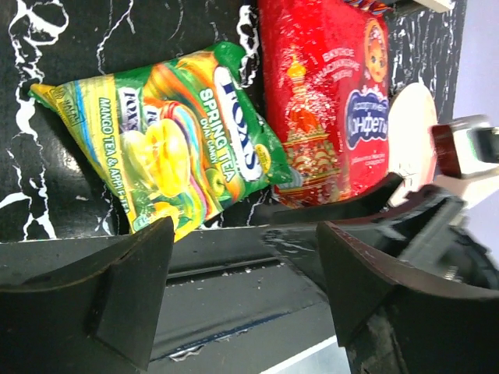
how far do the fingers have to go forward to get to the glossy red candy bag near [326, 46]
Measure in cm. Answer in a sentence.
The gripper's remaining advance to be level with the glossy red candy bag near [326, 46] is 19.0cm.
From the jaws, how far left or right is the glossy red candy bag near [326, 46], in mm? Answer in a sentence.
Lining my fingers up with the glossy red candy bag near [326, 46] takes a sideways move of 68mm to the right.
